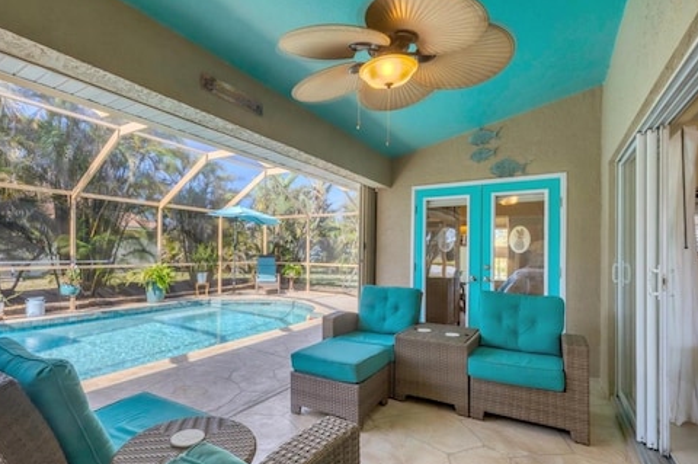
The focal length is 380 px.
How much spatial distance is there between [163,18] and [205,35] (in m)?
0.27

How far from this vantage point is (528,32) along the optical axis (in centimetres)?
295

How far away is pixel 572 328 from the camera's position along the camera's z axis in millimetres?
4268

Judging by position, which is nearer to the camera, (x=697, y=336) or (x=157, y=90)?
(x=157, y=90)

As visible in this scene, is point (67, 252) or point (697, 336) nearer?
point (697, 336)

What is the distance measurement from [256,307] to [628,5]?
25.3 ft

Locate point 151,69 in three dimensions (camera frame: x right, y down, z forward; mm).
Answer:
(-1180, -962, 2170)

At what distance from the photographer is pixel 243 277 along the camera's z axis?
1021cm

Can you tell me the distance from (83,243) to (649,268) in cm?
834

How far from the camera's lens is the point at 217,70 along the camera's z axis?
2.67 meters

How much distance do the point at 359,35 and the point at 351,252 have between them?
841 centimetres

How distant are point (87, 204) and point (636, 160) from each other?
8227mm

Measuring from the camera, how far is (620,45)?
3.20 m

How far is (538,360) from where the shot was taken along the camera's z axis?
2.94 metres

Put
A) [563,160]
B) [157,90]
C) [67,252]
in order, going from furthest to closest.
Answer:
[67,252], [563,160], [157,90]

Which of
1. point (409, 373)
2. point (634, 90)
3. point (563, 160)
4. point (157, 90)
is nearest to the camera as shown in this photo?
point (157, 90)

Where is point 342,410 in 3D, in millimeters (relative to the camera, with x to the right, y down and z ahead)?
(-65, 1314, 2715)

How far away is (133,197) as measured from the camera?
7557 mm

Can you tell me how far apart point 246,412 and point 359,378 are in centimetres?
96

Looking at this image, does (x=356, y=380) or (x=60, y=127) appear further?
(x=60, y=127)

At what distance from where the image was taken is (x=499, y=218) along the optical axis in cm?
478

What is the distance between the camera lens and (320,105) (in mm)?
3613

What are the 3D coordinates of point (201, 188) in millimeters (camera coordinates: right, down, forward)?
(-3622, -1040, 8860)
